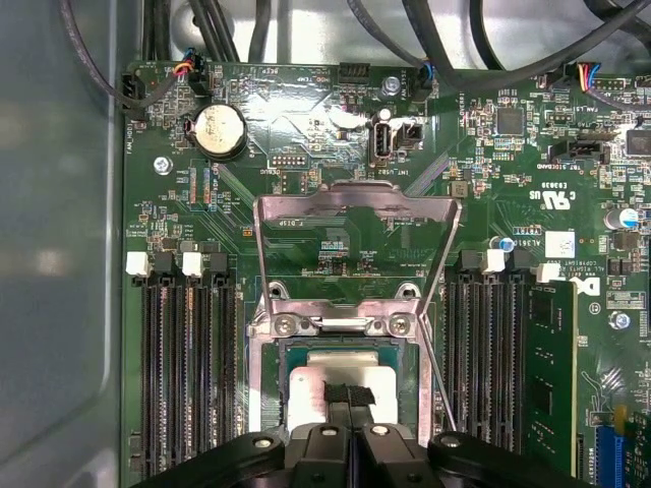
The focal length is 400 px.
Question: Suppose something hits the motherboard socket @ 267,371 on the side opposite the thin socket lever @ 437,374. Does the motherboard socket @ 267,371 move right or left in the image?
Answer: Right.

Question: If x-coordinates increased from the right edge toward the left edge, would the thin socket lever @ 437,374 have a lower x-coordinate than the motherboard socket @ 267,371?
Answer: Yes.

